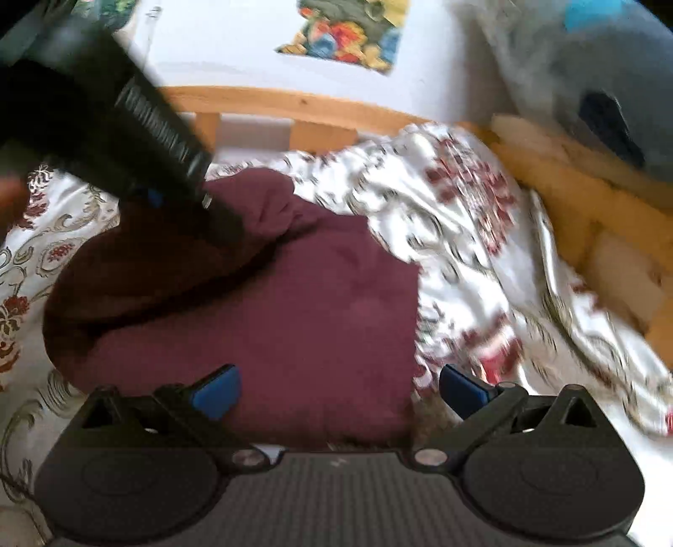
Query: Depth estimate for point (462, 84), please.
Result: About 53.4 cm from the camera.
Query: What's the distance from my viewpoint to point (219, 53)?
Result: I'd say 46.0 cm.
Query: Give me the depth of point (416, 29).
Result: About 46.5 cm from the camera.
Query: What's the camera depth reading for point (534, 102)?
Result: 33.5 cm or so.
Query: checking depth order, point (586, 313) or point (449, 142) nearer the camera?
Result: Point (586, 313), by the look of it.
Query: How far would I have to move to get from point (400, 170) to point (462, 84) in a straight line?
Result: Approximately 36.9 cm.
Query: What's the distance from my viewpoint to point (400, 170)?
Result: Close to 39.4 cm.
